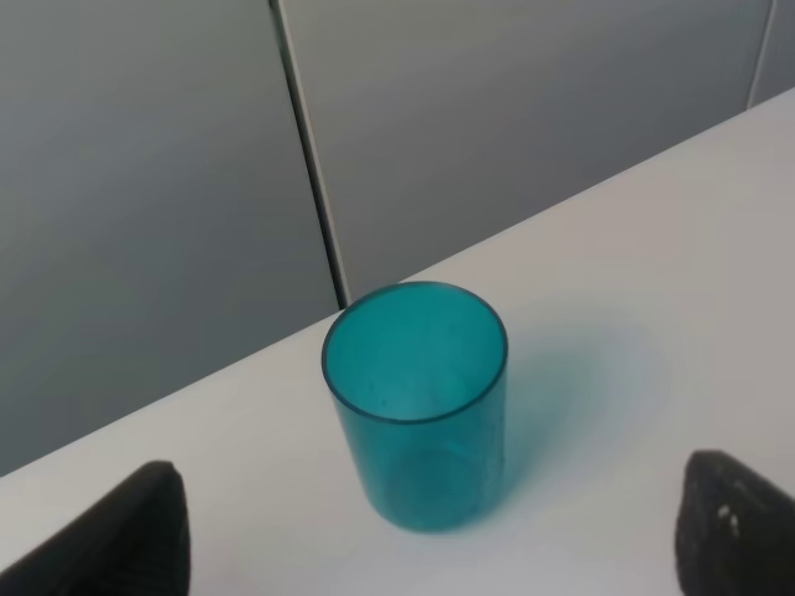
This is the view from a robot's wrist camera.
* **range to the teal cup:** 33 cm.
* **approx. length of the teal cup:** 10 cm.
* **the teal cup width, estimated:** 6 cm.
